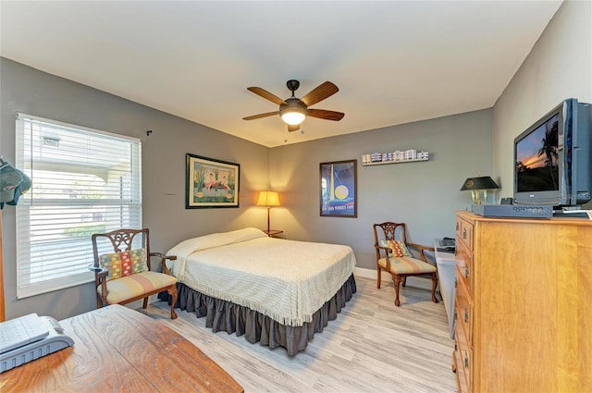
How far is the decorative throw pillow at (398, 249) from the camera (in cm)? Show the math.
Opposite edges: (385, 241), (410, 257)
Physical size ~ 44.0 cm
Size in pixels = sqrt((410 - 385)**2 + (257 - 241)**2) = 30 px
Focal length ~ 230 px
Distance from the camera = focal length * physical size / size in pixels = 230 * 44.0 / 30 = 337.3 cm
